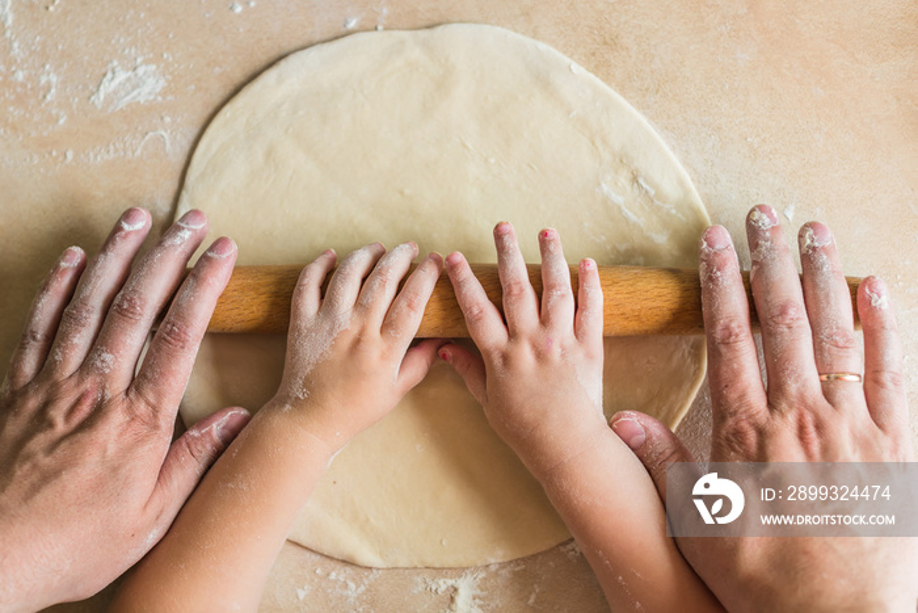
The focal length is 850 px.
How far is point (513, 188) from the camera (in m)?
0.393
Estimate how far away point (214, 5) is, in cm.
43.1
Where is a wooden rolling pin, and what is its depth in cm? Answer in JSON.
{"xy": [443, 317], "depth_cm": 36.6}
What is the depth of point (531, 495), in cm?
38.9
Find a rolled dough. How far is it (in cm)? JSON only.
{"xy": [445, 197], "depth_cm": 39.1}
